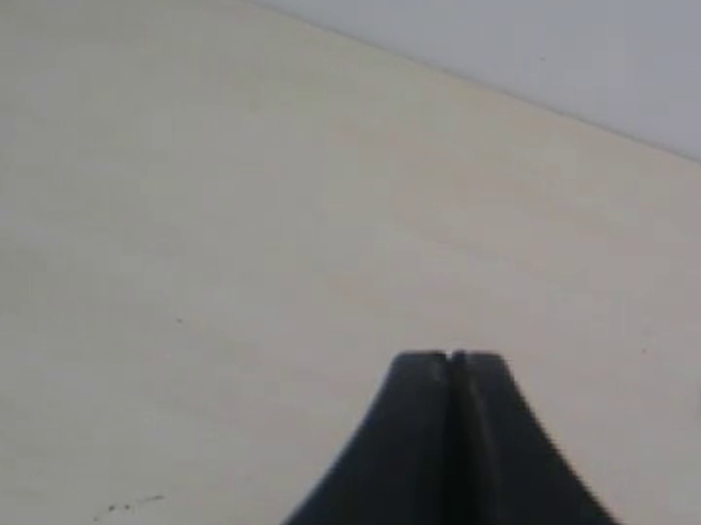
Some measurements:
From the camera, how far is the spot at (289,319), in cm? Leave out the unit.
43.1

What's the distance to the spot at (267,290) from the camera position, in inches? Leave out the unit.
17.4

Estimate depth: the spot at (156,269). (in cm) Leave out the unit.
43.8

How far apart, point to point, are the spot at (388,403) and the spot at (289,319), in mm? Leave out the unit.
331

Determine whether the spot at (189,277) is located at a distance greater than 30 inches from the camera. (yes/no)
No

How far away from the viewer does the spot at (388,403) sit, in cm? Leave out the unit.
10.2

